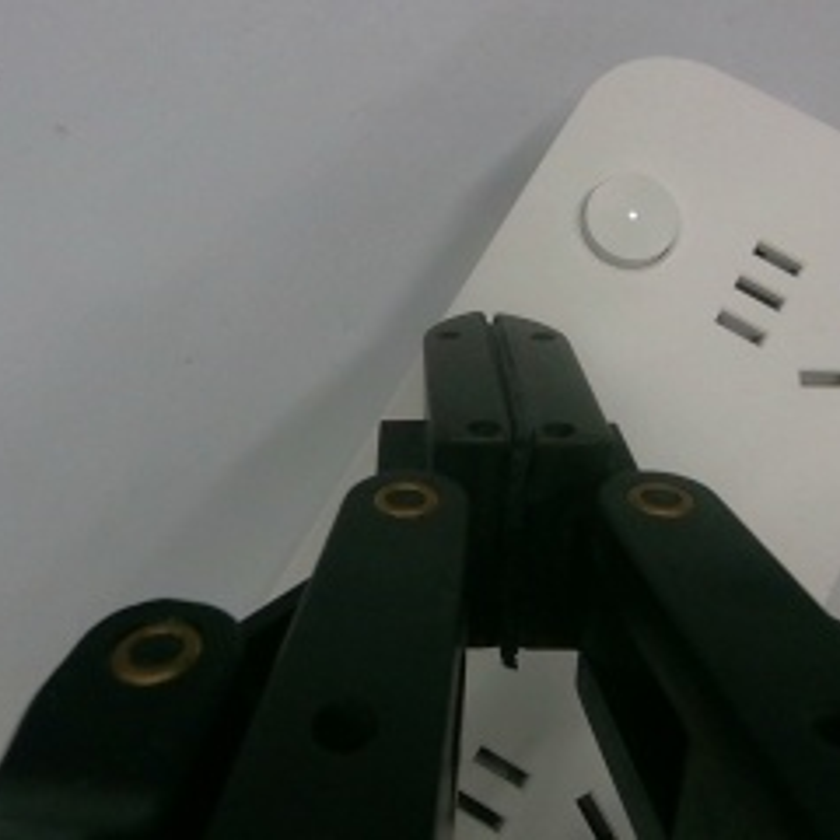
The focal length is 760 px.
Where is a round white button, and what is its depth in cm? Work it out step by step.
Location: (631, 215)
Edge pixels: (582, 222), (677, 222)
Size in pixels = 677 - 582 = 95 px
Actual size: about 1.5 cm
Distance from the camera = focal length * actual size / size in pixels = 760 * 1.5 / 95 = 12.0 cm
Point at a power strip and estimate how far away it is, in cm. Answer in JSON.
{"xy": [740, 257], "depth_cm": 11.8}
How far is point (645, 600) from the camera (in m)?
0.07
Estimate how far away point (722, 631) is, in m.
0.06
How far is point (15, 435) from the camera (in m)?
0.14
